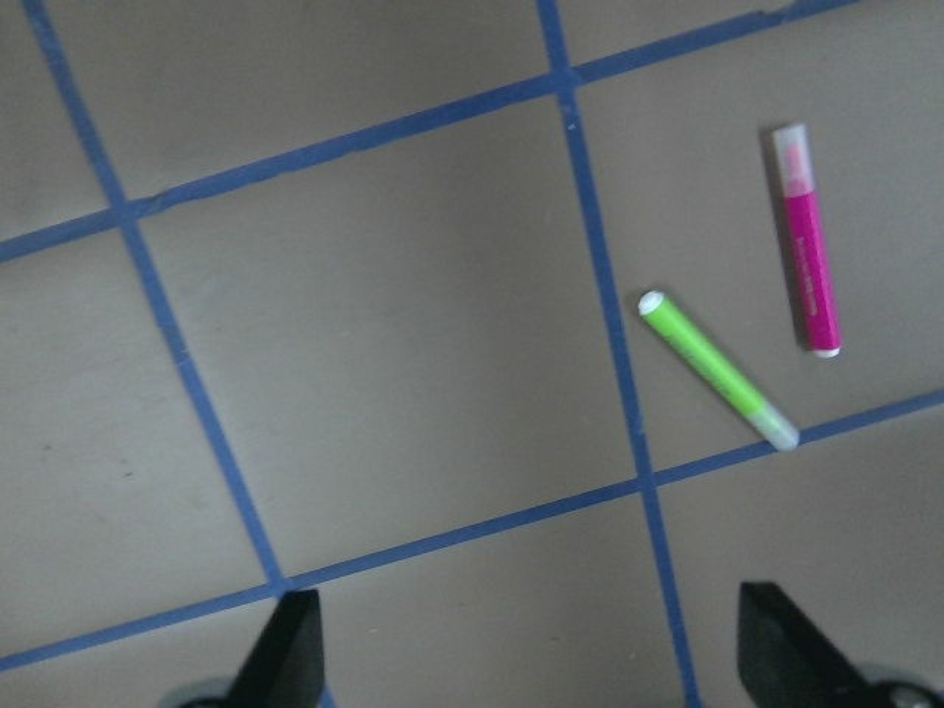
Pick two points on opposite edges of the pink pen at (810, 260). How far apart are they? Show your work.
True span ≈ 12.4 cm
Endpoints: (788, 125), (827, 356)
Span in the image = √((827 − 788)² + (356 − 125)²) = 234 px
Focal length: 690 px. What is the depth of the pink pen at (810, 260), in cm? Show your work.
Distance from the camera = focal length × true span ÷ span in the image = 690 × 12.4 ÷ 234 = 36.6 cm
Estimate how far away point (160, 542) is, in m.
0.37
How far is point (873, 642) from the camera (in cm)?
42.6
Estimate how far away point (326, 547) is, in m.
0.38
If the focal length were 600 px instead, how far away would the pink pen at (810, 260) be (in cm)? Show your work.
Distance from the camera = focal length × true span ÷ span in the image = 600 × 12.4 ÷ 234 = 31.8 cm
